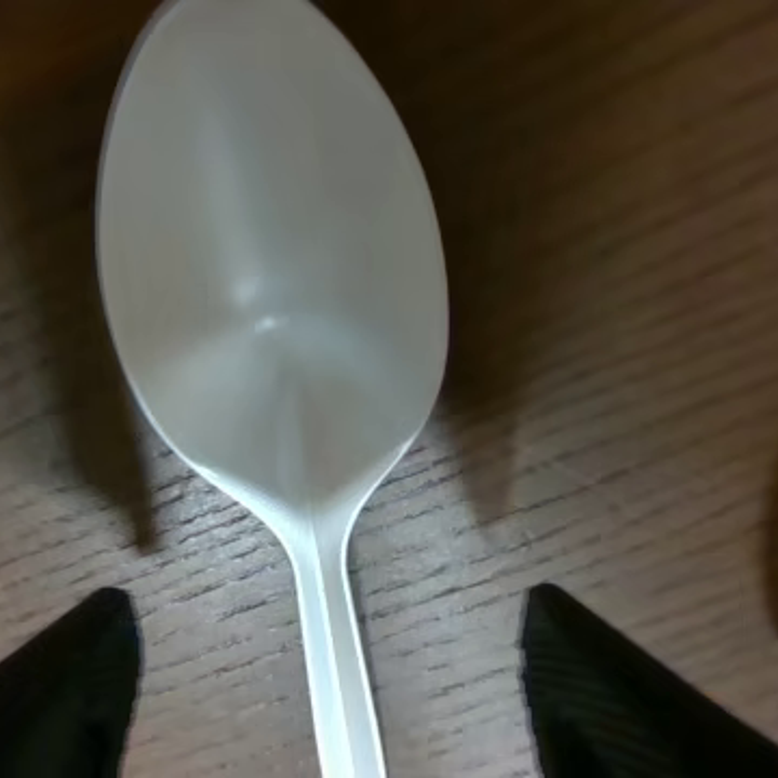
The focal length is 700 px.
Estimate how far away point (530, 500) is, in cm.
10.3
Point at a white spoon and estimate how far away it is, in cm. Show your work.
Pixel: (273, 258)
Edges: (132, 389), (437, 389)
Apparent span = 437 − 132 = 305 px
True span ≈ 3.7 cm
Distance from the camera = focal length × true span ÷ apparent span = 700 × 3.7 ÷ 305 = 8.5 cm
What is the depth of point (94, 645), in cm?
7.8
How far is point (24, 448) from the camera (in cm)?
9.6
